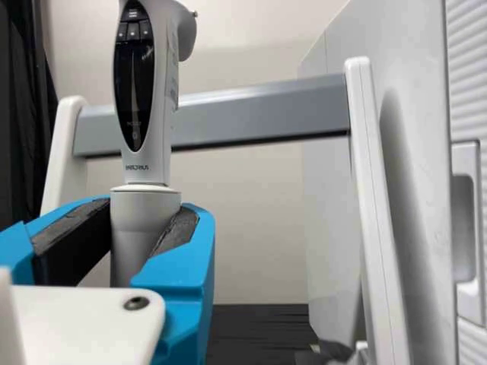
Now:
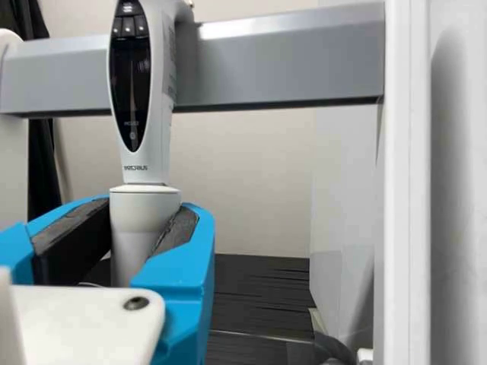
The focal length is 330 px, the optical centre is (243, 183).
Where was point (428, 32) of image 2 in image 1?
[373, 90]
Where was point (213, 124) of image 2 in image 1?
[210, 183]
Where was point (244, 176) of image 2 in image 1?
[240, 229]
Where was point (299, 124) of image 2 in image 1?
[288, 180]
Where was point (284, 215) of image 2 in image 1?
[280, 266]
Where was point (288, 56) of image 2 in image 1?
[285, 108]
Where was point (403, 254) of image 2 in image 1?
[373, 230]
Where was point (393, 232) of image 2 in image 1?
[365, 215]
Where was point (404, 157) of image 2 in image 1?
[367, 166]
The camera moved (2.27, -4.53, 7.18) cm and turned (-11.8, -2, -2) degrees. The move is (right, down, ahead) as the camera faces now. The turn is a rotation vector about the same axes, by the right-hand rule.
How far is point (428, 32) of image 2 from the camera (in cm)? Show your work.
Match in image 1: (373, 90)
Lens distortion: small
With the camera's turn undone = (373, 90) rotated by (11.8, 2, 2) degrees = (403, 14)
Shift in x = 403 - 428 = -25 px
Pixels from centre = 403 - 243 = 160 px
Depth = (focal length * move right - pixels from centre * move ahead) / shift = (330 * 2.27 - 160 * 7.18) / (-25) = (749.1 - 1148.8) / (-25) = -399.7 / (-25) = 16.0 cm
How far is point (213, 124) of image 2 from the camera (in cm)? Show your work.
Match in image 1: (210, 183)
Lens distortion: small
With the camera's turn undone = (210, 183) rotated by (11.8, 2, 2) degrees = (222, 113)
Shift in y = 113 - 124 = -11 px
Pixels from centre = 113 - 183 = -70 px
Depth = (focal length * move down - pixels from centre * move ahead) / shift = (330 * (-4.53) - (-70) * 7.18) / (-11) = (-1494.9 - (-502.6)) / (-11) = -992.3 / (-11) = 90.2 cm
